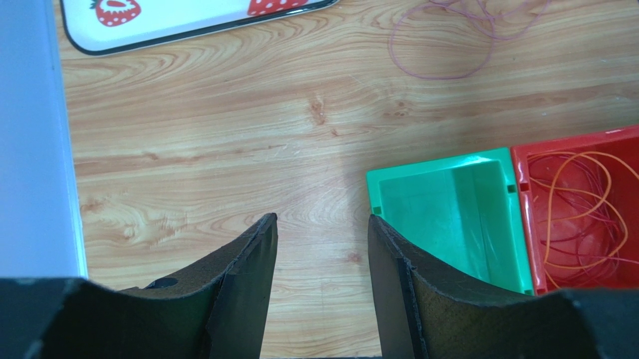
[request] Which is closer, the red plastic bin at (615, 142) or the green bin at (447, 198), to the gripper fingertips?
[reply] the green bin
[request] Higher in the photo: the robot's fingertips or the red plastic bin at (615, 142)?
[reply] the red plastic bin at (615, 142)
